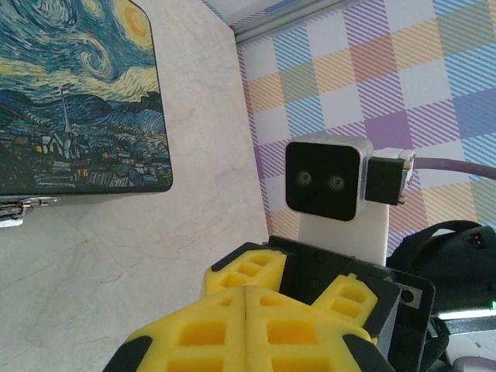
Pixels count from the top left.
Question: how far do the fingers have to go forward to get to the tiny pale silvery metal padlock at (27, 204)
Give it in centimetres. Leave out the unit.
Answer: 9

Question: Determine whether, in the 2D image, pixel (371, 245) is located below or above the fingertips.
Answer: above

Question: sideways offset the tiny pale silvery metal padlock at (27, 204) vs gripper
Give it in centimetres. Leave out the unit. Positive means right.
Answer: -13

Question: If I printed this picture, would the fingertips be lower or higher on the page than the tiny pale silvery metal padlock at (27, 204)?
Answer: lower

